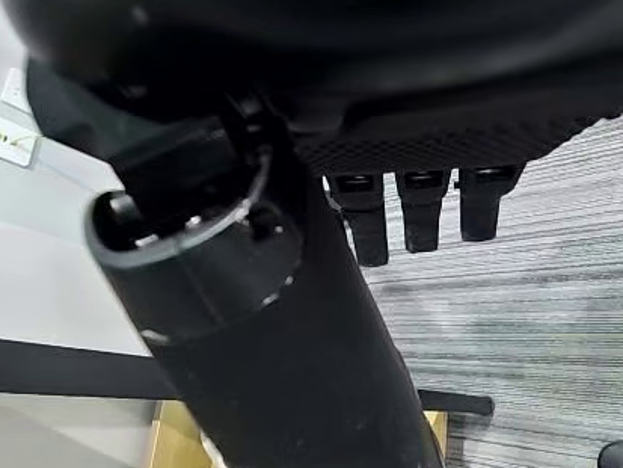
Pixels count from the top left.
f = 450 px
Q1. What's the distance between the point at column 196, row 393 and the point at column 178, row 449? Use m. Leave out the unit.
A1. 0.538

Q2. is the point at column 178, row 449 more distant from the lens than the point at column 414, row 432
A2. Yes.

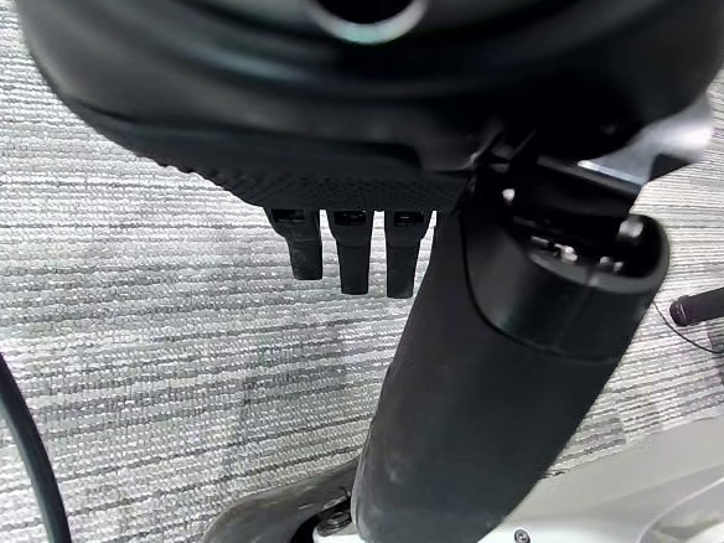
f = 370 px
Q3. What's the distance between the point at column 417, row 222 and the point at column 342, row 104? Use m. Leave out the unit.
A3. 0.074

Q4. is the point at column 401, row 378 more distant from the lens than the point at column 342, row 104
A4. Yes.

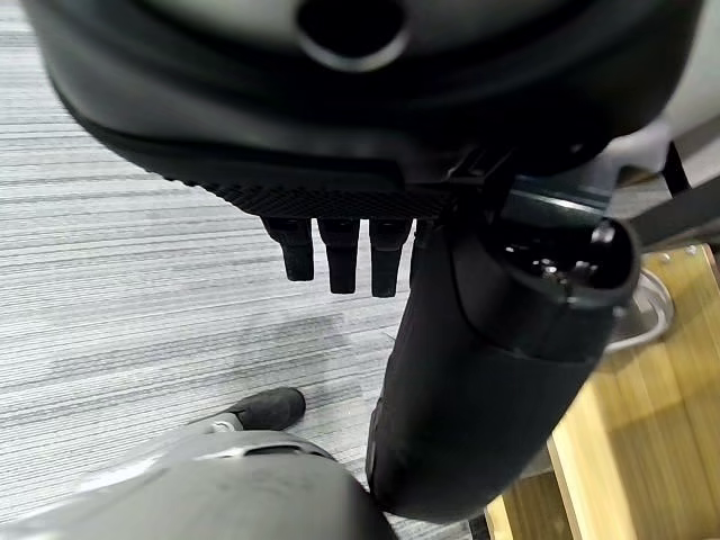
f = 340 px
Q5. What's the distance between the point at column 254, row 401 and the point at column 324, row 358? Use m. Leave out the unit.
A5. 0.130

Q6. is the point at column 325, row 496 more distant from the lens than the point at column 203, row 342
A6. No.

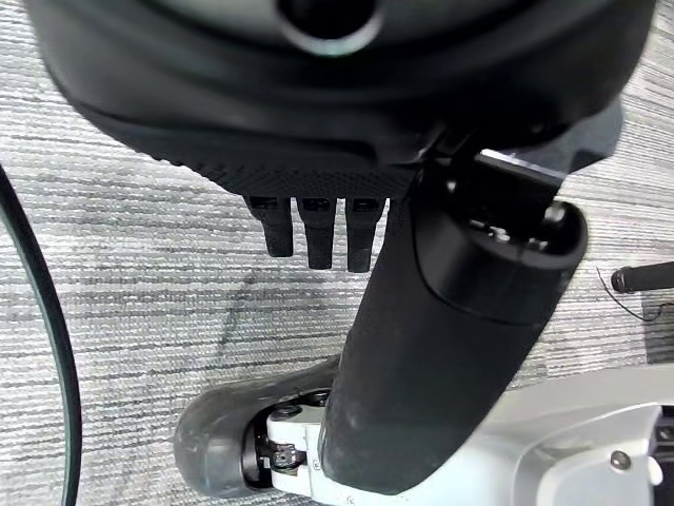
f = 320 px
Q7. What's the distance between the point at column 230, row 187 and the point at column 486, row 329? Use m. Leave out the unit.
A7. 0.070

Q8. is the point at column 486, row 329 more distant from the lens than the point at column 349, row 442
A8. No.

